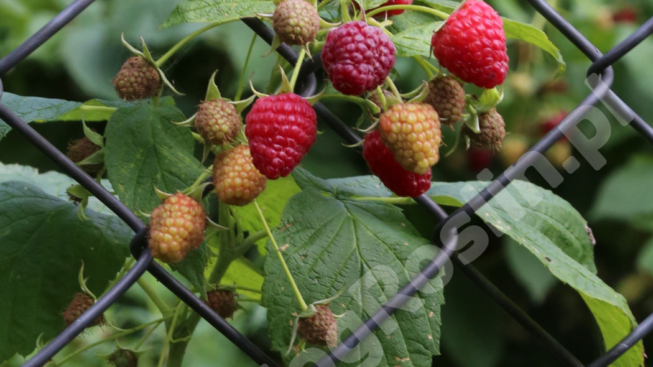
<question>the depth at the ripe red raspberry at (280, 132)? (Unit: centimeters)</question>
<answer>26.4 cm.</answer>
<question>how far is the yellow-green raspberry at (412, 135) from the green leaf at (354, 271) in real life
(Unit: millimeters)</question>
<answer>45 mm.</answer>
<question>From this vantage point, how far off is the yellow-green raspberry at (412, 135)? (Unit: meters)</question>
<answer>0.265 m.</answer>
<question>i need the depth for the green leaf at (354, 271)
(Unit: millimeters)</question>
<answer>290 mm.</answer>
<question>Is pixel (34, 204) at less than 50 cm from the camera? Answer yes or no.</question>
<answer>Yes.</answer>
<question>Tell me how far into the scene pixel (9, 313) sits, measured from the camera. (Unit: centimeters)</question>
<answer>31.9 cm.</answer>
